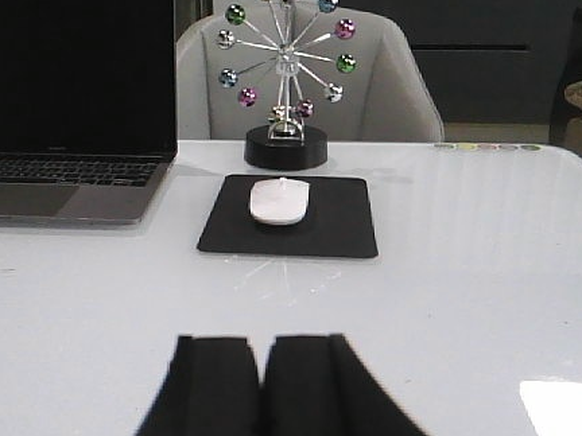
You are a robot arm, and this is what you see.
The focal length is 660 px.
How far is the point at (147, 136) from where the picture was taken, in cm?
81 centimeters
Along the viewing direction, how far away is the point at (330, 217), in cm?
66 centimeters
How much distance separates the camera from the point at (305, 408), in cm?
10 centimeters
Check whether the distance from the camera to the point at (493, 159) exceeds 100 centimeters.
no
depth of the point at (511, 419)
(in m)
0.40 meters
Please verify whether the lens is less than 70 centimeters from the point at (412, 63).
no
